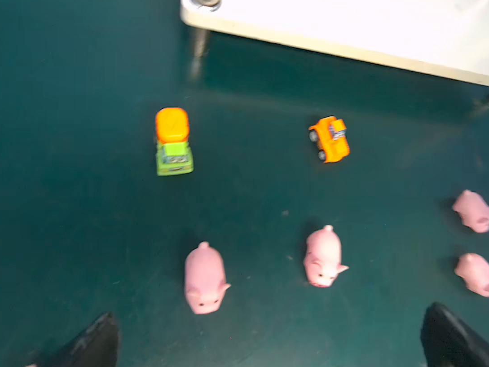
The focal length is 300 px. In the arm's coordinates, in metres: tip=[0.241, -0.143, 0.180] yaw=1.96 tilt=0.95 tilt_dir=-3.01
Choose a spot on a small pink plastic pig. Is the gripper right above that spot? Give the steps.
Small pink plastic pig: pixel (207, 285)
Going straight down, the gripper lands at: (197, 310)
Error right in the image ≈ 0.005 m
Error up in the image ≈ 0.015 m
Image right, in the arm's axes = (cos(yaw), sin(yaw)) = (cos(1.96), sin(1.96)) = (-0.379, 0.925)
Image up, in the arm's axes = (-sin(yaw), cos(yaw)) = (-0.925, -0.379)
Move = error right * image right + error up * image up = 0.005 * (-0.379, 0.925) + 0.015 * (-0.925, -0.379) = (-0.016, -0.001) m
Goal = tip + move = (0.241, -0.143) + (-0.016, -0.001) = (0.225, -0.144) m
Distance to move = sqrt((-0.016)^2 + (-0.001)^2) = 0.016 m
Lined up (within 0.02 m)? 0.016 < 0.02, so yes
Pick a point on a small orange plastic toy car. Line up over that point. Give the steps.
Small orange plastic toy car: pixel (327, 132)
Going straight down, the gripper lands at: (197, 310)
Error right in the image ≈ 0.120 m
Error up in the image ≈ 0.154 m
Image right, in the arm's axes = (cos(yaw), sin(yaw)) = (cos(1.96), sin(1.96)) = (-0.379, 0.925)
Image up, in the arm's axes = (-sin(yaw), cos(yaw)) = (-0.925, -0.379)
Move = error right * image right + error up * image up = 0.120 * (-0.379, 0.925) + 0.154 * (-0.925, -0.379) = (-0.188, 0.053) m
Goal = tip + move = (0.241, -0.143) + (-0.188, 0.053) = (0.053, -0.090) m
Distance to move = sqrt((-0.188)^2 + 0.053^2) = 0.195 m
Lined up already (within 0.02 m)? 0.195 >= 0.02, so no
